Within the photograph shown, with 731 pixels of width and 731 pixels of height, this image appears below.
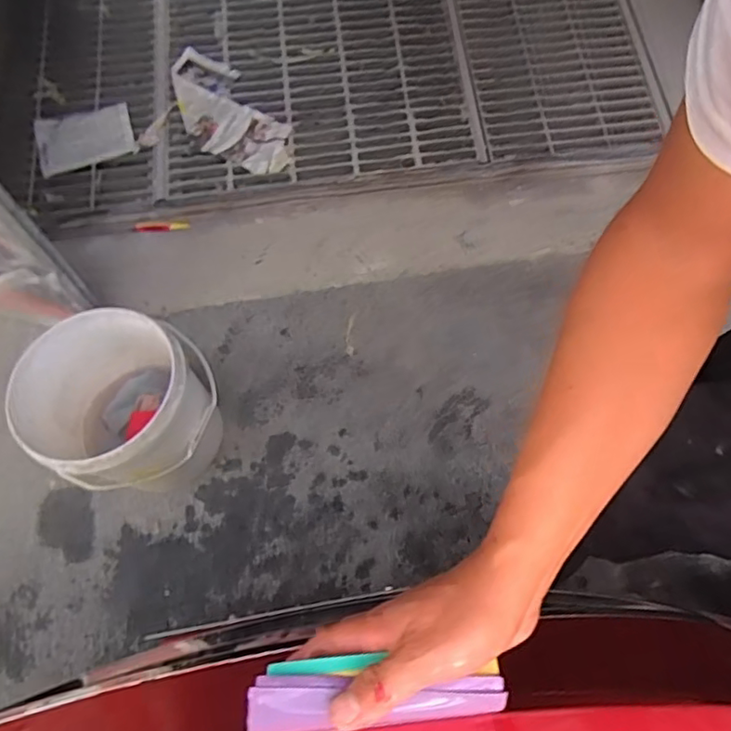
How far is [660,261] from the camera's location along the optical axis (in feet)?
1.02

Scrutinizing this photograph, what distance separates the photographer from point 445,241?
64.50 inches

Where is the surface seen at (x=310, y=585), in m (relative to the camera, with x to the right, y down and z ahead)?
(-0.116, 0.482, 1.303)

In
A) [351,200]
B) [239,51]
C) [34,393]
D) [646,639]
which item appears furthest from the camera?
[239,51]

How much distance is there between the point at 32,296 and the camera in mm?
1404

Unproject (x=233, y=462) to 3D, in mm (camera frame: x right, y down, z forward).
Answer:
(-312, 228, 1412)

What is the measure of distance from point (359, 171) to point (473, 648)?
1.60 meters

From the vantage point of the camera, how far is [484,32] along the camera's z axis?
6.534 ft

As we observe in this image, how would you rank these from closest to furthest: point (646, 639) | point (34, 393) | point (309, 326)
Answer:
point (646, 639), point (34, 393), point (309, 326)

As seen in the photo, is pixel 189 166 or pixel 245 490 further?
pixel 189 166

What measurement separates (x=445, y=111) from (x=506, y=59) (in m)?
0.35

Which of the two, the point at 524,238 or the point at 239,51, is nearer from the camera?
the point at 524,238

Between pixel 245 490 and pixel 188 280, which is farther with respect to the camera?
pixel 188 280

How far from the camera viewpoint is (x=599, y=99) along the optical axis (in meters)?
1.85

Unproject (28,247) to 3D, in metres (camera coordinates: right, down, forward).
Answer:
(-0.681, -0.243, 1.197)

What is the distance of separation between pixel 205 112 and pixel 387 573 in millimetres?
1485

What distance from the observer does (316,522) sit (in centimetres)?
134.5

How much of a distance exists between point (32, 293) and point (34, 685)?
848mm

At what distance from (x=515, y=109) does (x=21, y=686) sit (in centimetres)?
203.0

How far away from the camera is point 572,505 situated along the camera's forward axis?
0.34 m

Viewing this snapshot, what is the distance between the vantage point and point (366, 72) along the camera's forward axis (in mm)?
1928

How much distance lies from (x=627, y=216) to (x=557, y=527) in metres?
0.19

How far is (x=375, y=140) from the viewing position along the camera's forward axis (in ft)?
5.83
